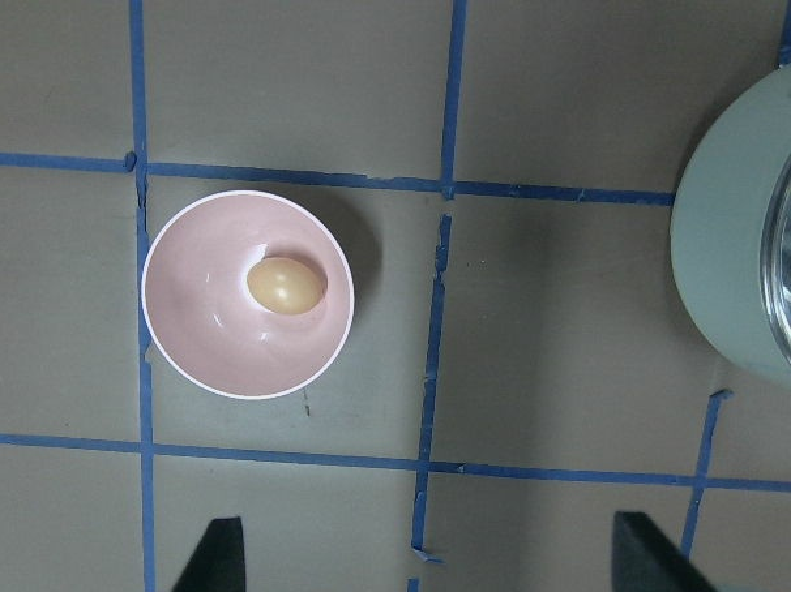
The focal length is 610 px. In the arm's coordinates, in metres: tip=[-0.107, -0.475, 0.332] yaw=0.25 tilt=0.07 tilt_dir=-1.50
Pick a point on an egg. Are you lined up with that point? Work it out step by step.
Egg: pixel (285, 286)
Spot straight below the gripper: (399, 311)
Offset right in the picture ≈ -0.086 m
Offset up in the picture ≈ 0.028 m
Picture right, in the arm's axes = (cos(yaw), sin(yaw)) = (cos(0.25), sin(0.25)) = (0.969, 0.247)
Picture up, in the arm's axes = (-sin(yaw), cos(yaw)) = (-0.247, 0.969)
Move = offset right × picture right + offset up × picture up = -0.086 × (0.969, 0.247) + 0.028 × (-0.247, 0.969) = (-0.090, 0.006) m
Target = tip + move = (-0.107, -0.475) + (-0.090, 0.006) = (-0.197, -0.469) m
Length of the move = √((-0.090)² + 0.006²) = 0.090 m
Lined up (within 0.02 m)? 0.090 ≥ 0.02, so no
